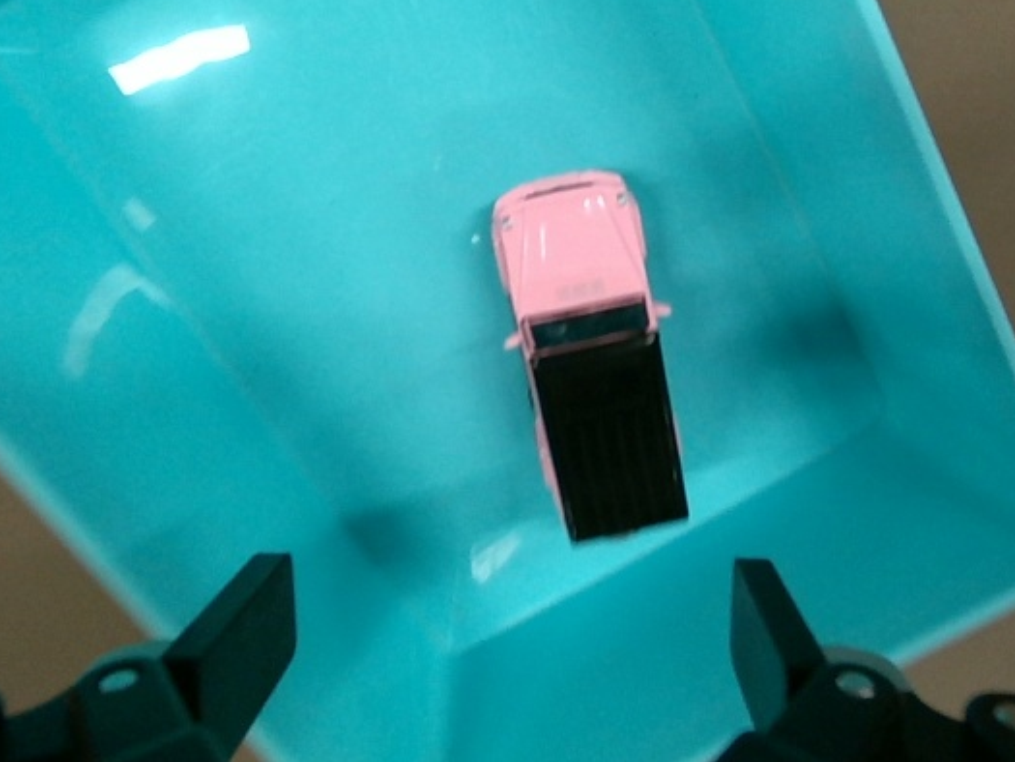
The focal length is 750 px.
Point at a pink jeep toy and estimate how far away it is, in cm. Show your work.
Position in the image: (567, 233)
Opposite edges: (527, 364), (657, 344)
Size in the image = sqrt((657 - 527)**2 + (364 - 344)**2) = 132 px
Real size ~ 4.3 cm
Depth = focal length * real size / size in the image = 750 * 4.3 / 132 = 24.4 cm
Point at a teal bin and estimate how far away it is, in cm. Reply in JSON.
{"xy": [258, 72], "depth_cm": 25.6}
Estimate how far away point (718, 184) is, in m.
0.279
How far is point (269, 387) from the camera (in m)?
0.284
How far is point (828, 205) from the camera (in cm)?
25.7
